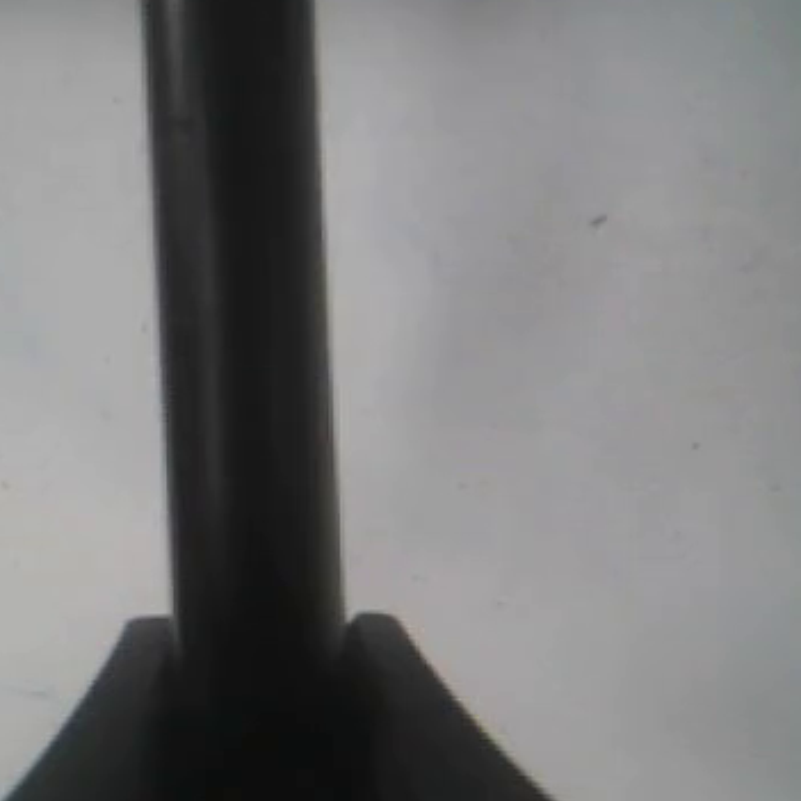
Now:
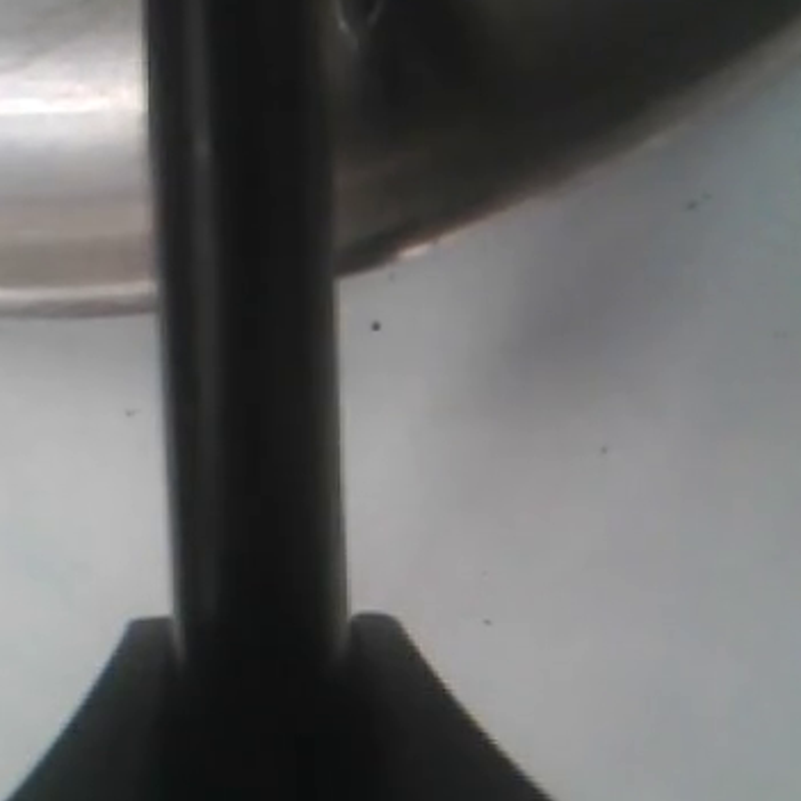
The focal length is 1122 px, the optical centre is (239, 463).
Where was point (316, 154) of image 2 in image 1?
moved
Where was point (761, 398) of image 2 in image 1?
out of view
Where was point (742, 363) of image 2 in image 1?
out of view
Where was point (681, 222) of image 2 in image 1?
out of view
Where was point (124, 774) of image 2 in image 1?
on the gripper
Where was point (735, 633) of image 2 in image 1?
out of view
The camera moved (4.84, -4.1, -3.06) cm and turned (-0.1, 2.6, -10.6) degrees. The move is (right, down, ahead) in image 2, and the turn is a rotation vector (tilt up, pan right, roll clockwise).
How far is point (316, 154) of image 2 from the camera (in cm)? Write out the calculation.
Same point in image 1: it moved, so can't triangulate
Depth ≈ 9.9 cm
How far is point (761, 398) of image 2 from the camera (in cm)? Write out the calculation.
Same point in image 1: out of view, so can't triangulate
Depth ≈ 12.9 cm
